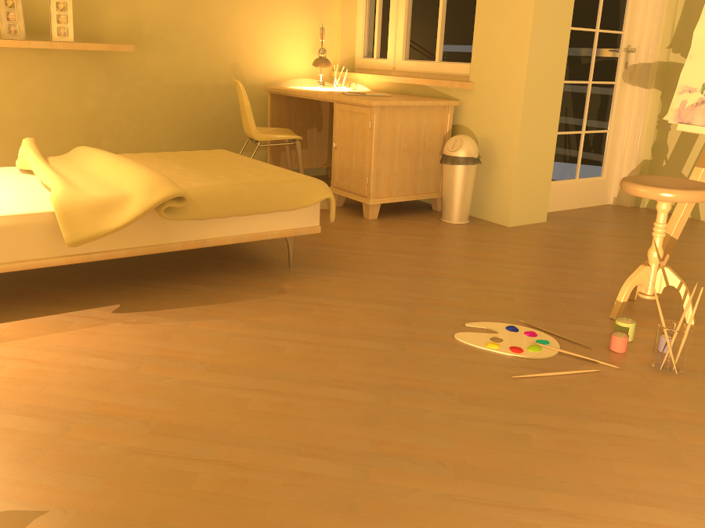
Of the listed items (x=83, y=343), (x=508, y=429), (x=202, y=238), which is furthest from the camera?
(x=202, y=238)

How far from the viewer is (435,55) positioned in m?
4.83

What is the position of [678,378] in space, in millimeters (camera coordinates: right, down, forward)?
(1077, 378, 2303)

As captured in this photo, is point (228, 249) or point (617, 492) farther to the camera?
point (228, 249)

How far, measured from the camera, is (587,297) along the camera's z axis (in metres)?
3.05

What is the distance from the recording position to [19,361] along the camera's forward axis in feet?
7.23

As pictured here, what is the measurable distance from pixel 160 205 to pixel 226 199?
314 mm

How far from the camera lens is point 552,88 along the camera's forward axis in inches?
164

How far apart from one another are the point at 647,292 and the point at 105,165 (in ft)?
7.80

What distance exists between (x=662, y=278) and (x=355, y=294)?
1248mm

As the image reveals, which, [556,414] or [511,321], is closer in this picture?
[556,414]

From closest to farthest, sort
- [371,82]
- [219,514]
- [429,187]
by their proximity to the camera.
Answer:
[219,514]
[429,187]
[371,82]

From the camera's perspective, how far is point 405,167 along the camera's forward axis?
438cm

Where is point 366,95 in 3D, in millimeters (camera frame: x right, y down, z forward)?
(89, -1098, 4524)

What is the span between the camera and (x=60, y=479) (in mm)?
1620

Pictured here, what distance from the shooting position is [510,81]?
4114 mm

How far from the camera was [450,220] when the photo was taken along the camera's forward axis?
431cm

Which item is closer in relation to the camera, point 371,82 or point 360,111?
point 360,111

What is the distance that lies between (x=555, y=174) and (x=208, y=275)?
8.72 ft

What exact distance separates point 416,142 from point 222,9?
70.0 inches

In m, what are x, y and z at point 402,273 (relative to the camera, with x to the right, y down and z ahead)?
(0.23, 0.04, 3.27)

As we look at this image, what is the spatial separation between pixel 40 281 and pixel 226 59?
2.65 m

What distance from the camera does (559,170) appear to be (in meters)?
4.72
